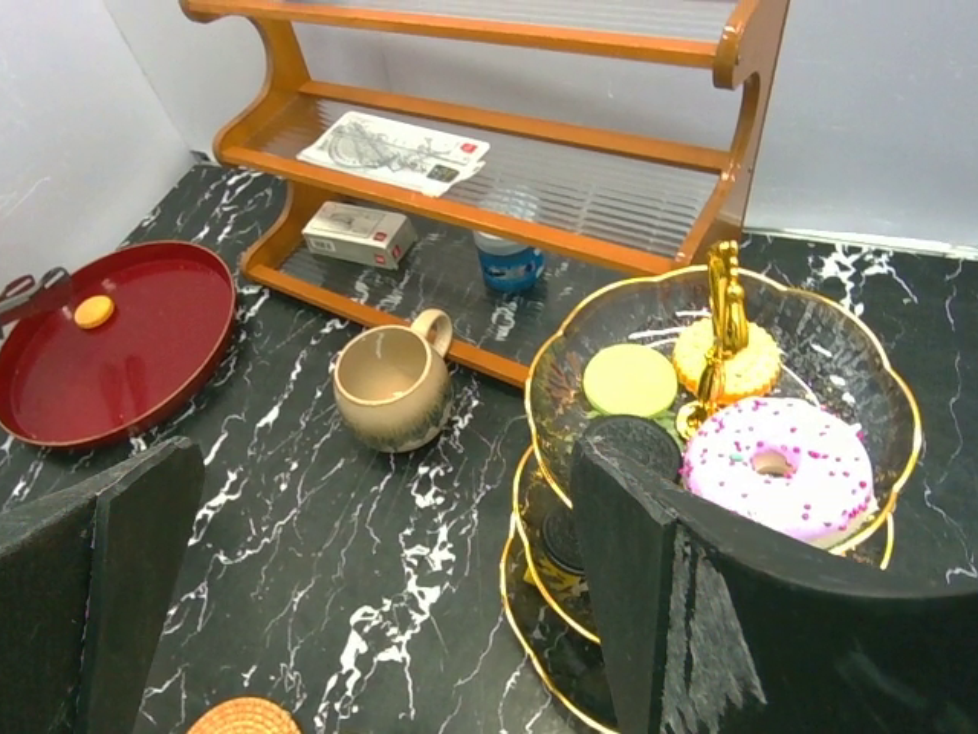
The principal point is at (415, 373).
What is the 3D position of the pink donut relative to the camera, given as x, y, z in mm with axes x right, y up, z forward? (149, -35, 271)
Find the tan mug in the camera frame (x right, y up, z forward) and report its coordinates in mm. (-28, 6, 591)
